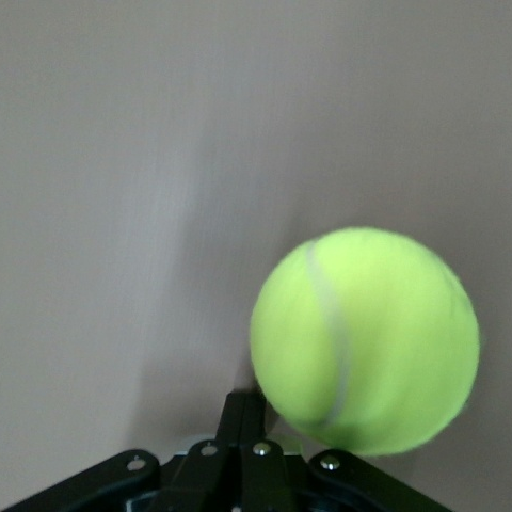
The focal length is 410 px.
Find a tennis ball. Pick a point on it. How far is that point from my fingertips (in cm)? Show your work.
Where the fingertips would meet: at (245, 416), depth ≈ 16.4 cm
Tennis ball: at (364, 336), depth ≈ 12.3 cm
Forward = object depth − fingertip depth = 12.3 − 16.4 = -4.1 cm
Right of the fingertips ≈ 3.8 cm
Down from the fingertips ≈ -4.0 cm
Distance = √(forward² + right² + down²) = √((-4.1)² + 3.8² + (-4.0)²) = 6.9 cm
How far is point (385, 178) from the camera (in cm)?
14.9
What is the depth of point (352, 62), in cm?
14.9
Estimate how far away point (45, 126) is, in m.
0.151
